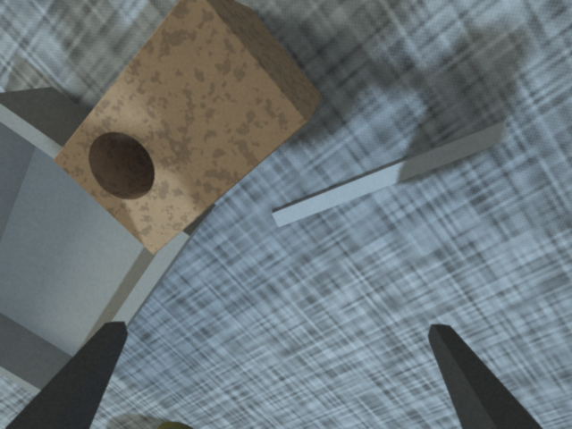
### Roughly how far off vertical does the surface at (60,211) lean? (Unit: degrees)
90 deg

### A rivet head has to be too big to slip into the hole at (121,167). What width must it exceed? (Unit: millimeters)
27 millimeters

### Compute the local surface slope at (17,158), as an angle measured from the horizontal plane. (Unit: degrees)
90 deg

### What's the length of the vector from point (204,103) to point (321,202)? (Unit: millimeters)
101 millimeters

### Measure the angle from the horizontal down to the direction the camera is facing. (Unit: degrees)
64 deg

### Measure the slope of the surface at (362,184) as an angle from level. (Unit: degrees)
0 deg

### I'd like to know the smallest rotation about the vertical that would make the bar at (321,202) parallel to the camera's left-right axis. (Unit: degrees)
26 deg

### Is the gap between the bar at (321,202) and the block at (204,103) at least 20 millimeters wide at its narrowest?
yes

